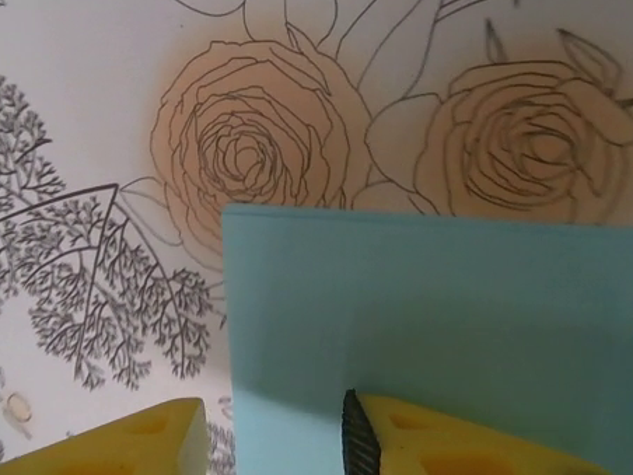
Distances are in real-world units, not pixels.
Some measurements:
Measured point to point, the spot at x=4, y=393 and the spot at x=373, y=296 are 3.9 inches apart.
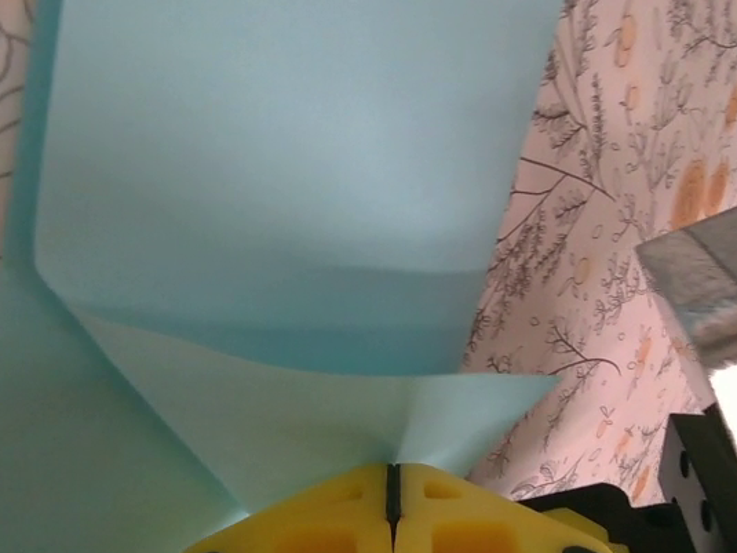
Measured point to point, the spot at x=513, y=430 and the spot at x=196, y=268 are 4.7 inches apart.
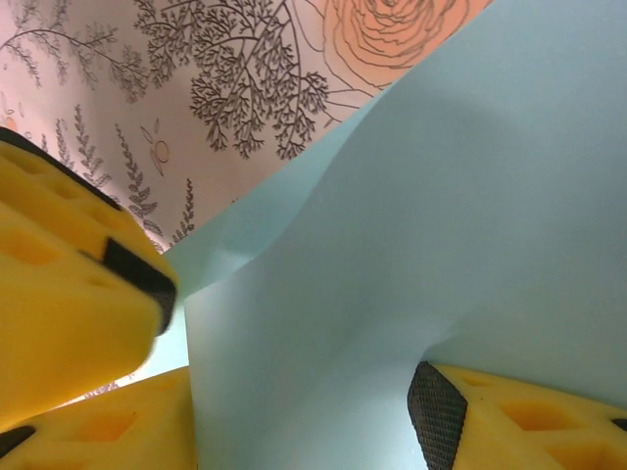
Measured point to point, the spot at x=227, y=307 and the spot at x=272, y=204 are 1.5 inches apart.
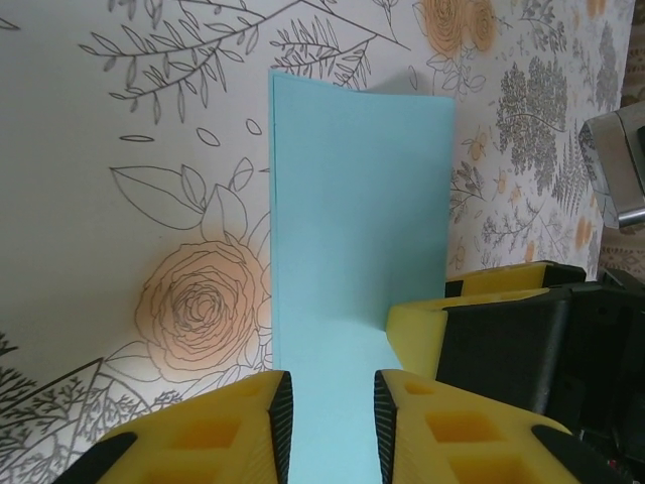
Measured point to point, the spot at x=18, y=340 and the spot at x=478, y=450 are 3.6 inches apart.
